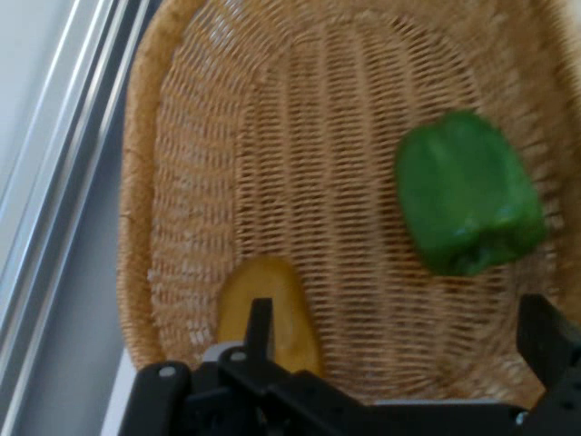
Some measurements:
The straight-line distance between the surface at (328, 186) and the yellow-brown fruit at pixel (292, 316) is 10.4 cm.
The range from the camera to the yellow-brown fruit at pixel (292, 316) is 30.6 cm.
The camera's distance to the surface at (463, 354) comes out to 31.3 cm.
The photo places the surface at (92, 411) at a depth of 48.7 cm.
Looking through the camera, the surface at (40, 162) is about 51.0 cm away.
